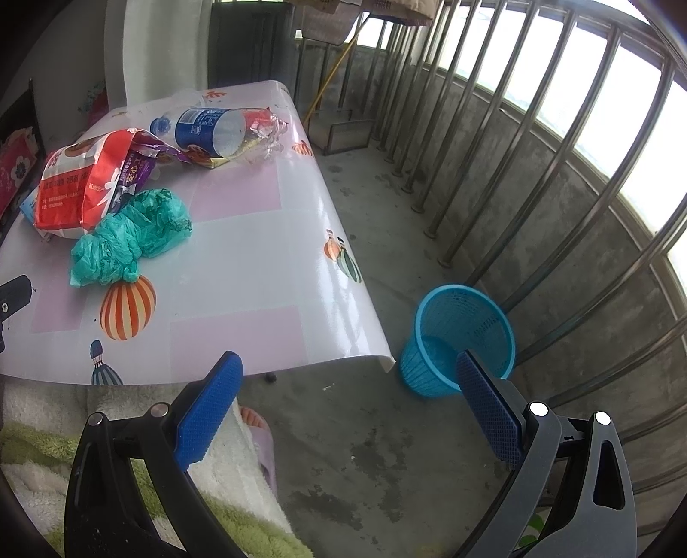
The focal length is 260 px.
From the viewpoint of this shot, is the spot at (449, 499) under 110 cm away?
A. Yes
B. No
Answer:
A
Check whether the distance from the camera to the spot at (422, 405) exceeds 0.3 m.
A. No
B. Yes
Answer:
B
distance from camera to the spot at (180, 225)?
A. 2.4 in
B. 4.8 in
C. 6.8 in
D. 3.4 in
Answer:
C
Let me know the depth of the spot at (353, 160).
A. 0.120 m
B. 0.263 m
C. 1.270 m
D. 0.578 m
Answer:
C
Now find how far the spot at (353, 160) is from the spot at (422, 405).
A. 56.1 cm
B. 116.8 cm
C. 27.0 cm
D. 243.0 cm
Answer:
B
